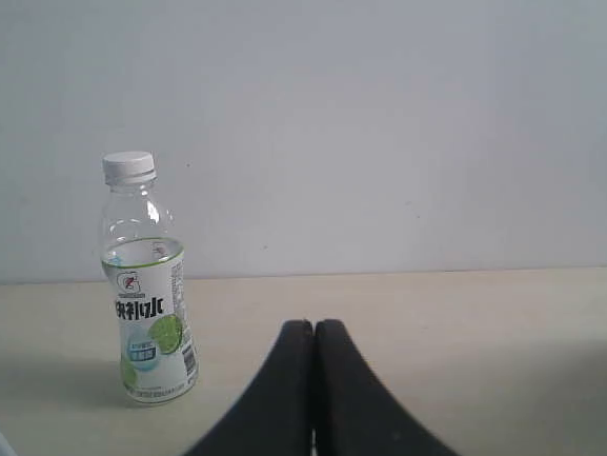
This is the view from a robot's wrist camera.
### What margin of depth does the spot at pixel (513, 137) have over the spot at pixel (168, 311)?
18.3 cm.

### How far away from the viewer does the cap seen at (129, 169) sit?
40.9 cm.

### Roughly how far is the cap seen at (129, 169) from the spot at pixel (168, 311) in the actual scene?
12.7 cm.

### Give me the range from the camera to the bottle seen at (149, 299).
43.2 cm.

### For this image, determine the depth of the spot at pixel (125, 93).
65.2 cm.

### what depth is the spot at pixel (37, 12) at
61.9 cm.

### For the spot at pixel (388, 439) and the spot at pixel (606, 121), which is farther from the camera?
The spot at pixel (606, 121).

### what is distance of the spot at pixel (323, 173) to the camera
67.5 cm.

